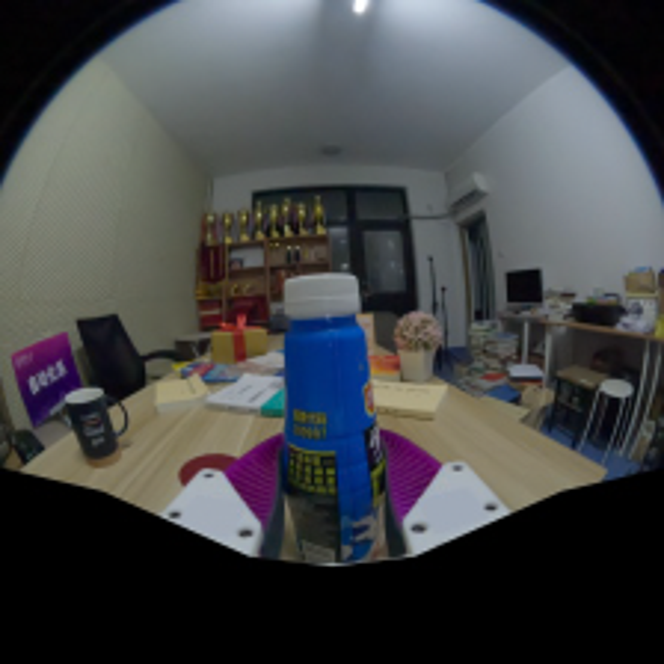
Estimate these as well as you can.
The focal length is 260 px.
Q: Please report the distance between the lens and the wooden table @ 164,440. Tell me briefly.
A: The wooden table @ 164,440 has a depth from the camera of 0.33 m.
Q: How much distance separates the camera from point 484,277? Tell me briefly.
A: The camera sees point 484,277 at a depth of 3.15 m.
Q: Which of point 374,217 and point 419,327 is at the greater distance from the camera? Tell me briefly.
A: In this photo, of point 374,217 and point 419,327, the more distant one is point 374,217.
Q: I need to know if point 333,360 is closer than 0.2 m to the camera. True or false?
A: true
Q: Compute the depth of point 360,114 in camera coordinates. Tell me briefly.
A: From the viewpoint of this photo, point 360,114 is 2.05 m away.
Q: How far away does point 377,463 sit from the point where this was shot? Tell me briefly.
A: Measured from the camera, point 377,463 is 0.10 m away.
